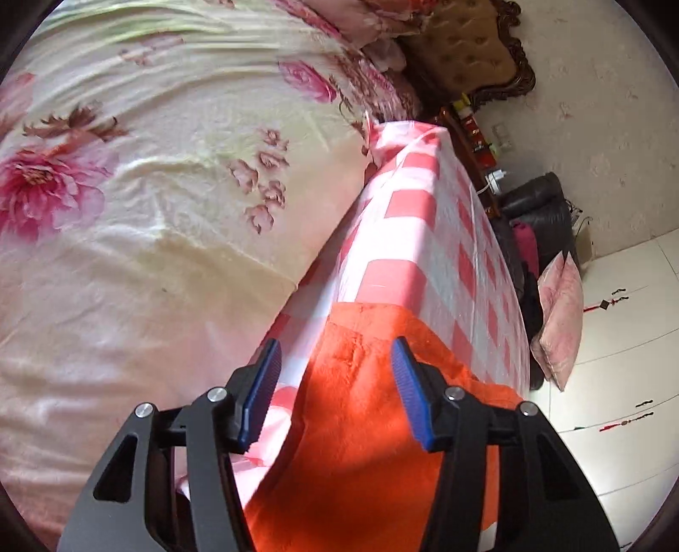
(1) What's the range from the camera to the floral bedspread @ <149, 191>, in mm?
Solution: It's about 172 mm away.
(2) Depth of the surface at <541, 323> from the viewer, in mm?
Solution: The camera is 884 mm from the surface at <541, 323>.
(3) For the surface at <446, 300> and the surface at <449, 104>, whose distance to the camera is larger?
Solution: The farther one is the surface at <449, 104>.
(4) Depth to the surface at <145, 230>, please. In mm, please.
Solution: About 167 mm.
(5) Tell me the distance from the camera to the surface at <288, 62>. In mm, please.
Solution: Roughly 345 mm from the viewpoint.
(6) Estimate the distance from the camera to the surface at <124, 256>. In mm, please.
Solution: Roughly 151 mm.
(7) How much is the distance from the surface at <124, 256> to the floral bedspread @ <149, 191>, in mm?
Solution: That's roughly 61 mm.
